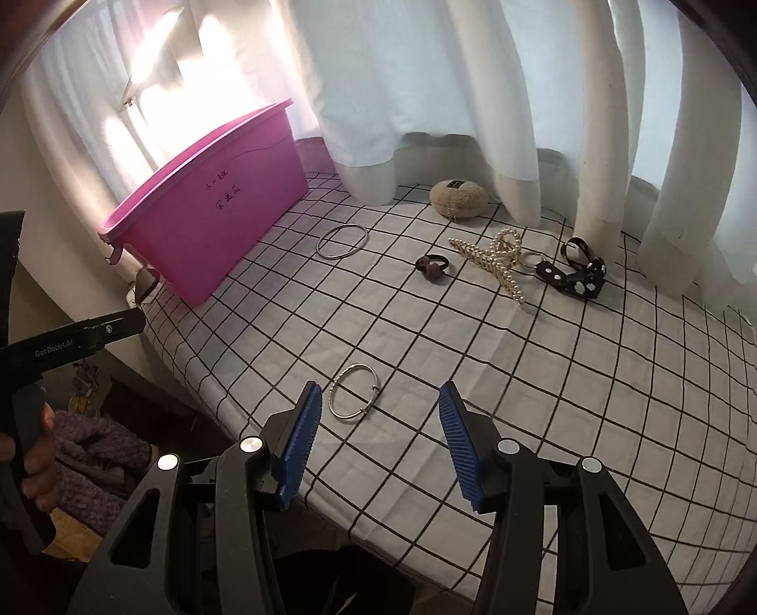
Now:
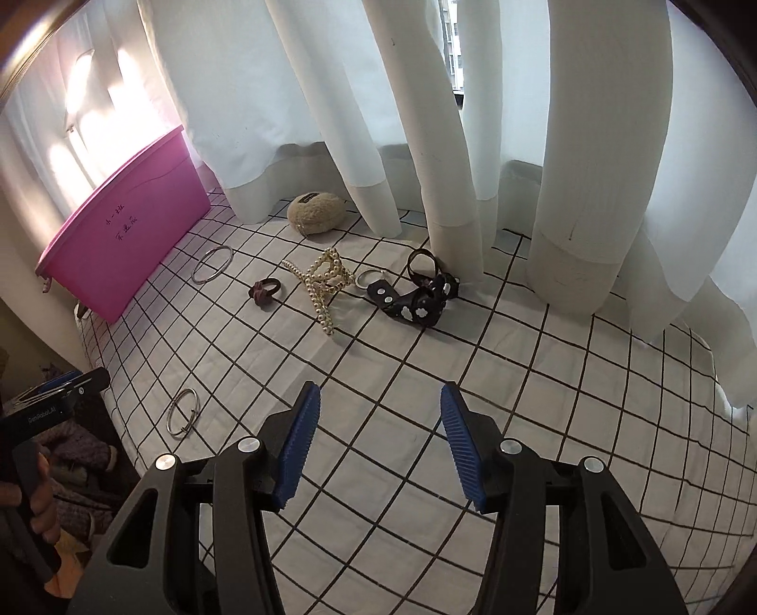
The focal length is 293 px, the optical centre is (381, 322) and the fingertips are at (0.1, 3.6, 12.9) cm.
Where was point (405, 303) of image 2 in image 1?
[577, 279]
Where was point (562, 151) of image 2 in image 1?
[682, 176]
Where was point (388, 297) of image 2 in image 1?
[556, 275]
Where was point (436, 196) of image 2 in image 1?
[607, 193]
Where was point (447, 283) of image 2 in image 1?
[603, 265]
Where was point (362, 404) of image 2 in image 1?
[560, 361]
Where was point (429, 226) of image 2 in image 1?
[583, 220]
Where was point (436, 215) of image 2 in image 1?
[601, 210]
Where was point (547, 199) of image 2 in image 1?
[664, 207]
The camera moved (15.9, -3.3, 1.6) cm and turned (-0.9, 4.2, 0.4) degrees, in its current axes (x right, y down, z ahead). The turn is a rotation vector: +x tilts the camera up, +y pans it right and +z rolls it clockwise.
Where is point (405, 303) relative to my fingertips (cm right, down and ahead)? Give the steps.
In image 1: (577, 279)
Lens distortion: too large to triangulate
Depth by eye ≈ 24.2 cm
Right of the camera = (x - centre x) · depth / focal length = (405 - 381) · 24.2 / 293 = 2.0 cm
Down from the camera = (y - centre y) · depth / focal length = (303 - 322) · 24.2 / 293 = -1.6 cm
Offset = (right, down, depth) - fingertips = (2.0, -1.6, 24.2) - (0.1, 3.6, 12.9) = (1.9, -5.2, 11.3) cm
Between the fingers? no
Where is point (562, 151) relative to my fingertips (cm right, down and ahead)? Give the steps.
In image 1: (682, 176)
Lens distortion: too large to triangulate
Depth by eye ≈ 13.5 cm
Right of the camera ≈ 11.5 cm
Down from the camera ≈ -10.8 cm
Offset = (right, down, depth) - fingertips = (11.5, -10.8, 13.5) - (0.1, 3.6, 12.9) = (11.4, -14.4, 0.6) cm
Between the fingers? no
